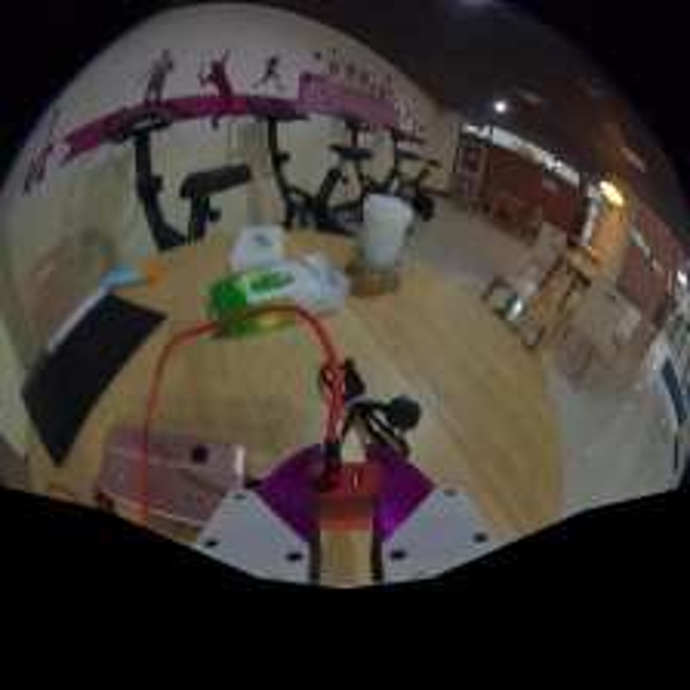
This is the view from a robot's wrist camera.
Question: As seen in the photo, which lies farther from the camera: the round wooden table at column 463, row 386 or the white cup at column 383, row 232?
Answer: The white cup.

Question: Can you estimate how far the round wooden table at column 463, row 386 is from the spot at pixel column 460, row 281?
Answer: 2316mm.

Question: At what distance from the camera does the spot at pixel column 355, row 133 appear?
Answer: 2310mm.

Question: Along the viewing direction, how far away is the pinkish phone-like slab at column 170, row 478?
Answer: 173mm.

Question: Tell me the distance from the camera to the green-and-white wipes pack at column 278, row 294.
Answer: 366mm.

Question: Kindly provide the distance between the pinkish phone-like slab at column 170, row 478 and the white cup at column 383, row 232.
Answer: 460mm.

